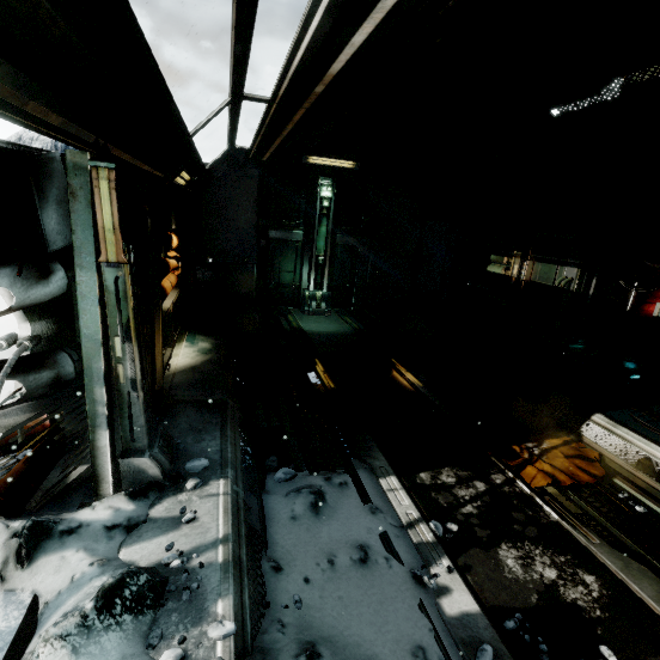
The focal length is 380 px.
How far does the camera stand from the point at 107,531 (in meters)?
2.81

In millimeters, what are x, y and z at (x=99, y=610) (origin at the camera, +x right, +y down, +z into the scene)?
(-1309, 1587, 2149)

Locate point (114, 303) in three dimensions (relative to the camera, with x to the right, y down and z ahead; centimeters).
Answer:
(-152, -19, 265)

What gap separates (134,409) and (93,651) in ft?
5.00

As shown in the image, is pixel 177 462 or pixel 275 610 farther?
pixel 177 462

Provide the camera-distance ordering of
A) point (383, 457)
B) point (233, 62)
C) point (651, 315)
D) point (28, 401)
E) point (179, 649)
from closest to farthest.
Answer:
point (179, 649)
point (28, 401)
point (233, 62)
point (383, 457)
point (651, 315)

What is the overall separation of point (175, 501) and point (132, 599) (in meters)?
0.99

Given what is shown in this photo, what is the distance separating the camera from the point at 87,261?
261 centimetres

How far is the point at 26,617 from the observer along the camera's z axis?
224cm

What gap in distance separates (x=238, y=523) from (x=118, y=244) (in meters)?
2.37

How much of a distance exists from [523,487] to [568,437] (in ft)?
5.90

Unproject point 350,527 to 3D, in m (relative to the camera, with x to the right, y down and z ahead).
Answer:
(0.19, 1.90, 3.71)

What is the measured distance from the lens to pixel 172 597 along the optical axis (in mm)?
2457

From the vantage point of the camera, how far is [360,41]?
2.59 metres

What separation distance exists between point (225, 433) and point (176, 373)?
1.85 meters

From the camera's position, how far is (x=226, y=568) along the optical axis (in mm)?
2695

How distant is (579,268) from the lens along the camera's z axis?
27.0 feet

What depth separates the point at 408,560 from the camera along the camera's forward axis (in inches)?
136

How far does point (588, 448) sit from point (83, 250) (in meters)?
6.48

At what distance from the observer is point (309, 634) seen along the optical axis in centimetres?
262

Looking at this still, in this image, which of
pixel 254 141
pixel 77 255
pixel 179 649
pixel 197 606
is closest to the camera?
pixel 179 649

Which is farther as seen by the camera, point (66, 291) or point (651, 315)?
point (651, 315)

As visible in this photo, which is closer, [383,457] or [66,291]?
[66,291]
